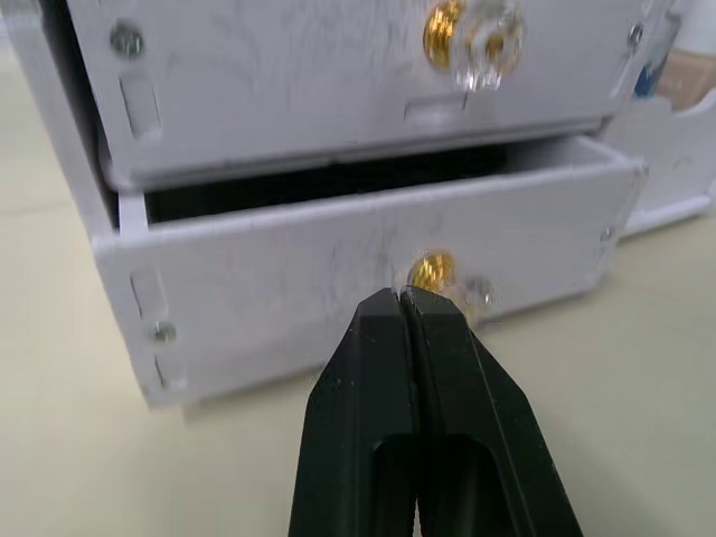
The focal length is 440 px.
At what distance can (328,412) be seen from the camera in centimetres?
6.2

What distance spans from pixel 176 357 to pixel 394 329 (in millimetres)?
54

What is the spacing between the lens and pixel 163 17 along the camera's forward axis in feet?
0.243

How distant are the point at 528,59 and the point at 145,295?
0.106m

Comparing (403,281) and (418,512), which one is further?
(403,281)

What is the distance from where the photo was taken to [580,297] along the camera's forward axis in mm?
163

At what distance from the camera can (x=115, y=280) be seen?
3.41 inches

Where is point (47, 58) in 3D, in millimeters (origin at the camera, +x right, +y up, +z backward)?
(-51, 34, -72)

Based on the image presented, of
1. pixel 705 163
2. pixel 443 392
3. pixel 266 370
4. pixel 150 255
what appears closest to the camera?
pixel 443 392

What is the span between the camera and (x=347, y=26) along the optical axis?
0.288 feet

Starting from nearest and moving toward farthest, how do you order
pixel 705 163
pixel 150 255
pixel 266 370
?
pixel 150 255 → pixel 266 370 → pixel 705 163

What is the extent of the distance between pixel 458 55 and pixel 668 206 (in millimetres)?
157

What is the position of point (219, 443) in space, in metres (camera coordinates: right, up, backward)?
(-0.034, -0.045, -0.110)

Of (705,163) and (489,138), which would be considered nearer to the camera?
(489,138)

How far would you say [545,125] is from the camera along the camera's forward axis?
0.127m

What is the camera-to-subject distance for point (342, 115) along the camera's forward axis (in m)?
0.097

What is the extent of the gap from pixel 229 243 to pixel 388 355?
4.3 cm

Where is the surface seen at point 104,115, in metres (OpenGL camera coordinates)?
(-0.045, 0.027, -0.079)

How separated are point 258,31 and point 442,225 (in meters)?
0.059

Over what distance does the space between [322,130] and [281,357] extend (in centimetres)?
5.7

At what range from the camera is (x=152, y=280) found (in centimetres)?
9.0

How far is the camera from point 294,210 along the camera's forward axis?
9.5 centimetres

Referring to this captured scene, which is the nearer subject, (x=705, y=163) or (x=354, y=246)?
(x=354, y=246)
